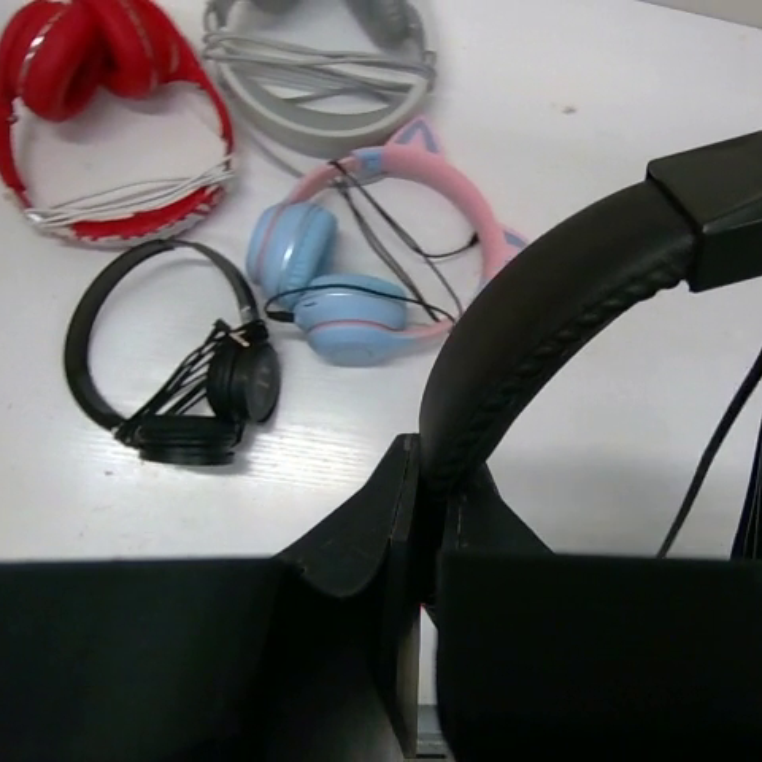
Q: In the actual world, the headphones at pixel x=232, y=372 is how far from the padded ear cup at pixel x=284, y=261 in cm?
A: 9.0
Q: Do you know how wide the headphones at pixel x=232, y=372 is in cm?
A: 16.3
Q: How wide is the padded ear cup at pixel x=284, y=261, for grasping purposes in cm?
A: 6.1
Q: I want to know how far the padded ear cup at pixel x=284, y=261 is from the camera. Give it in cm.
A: 45.9
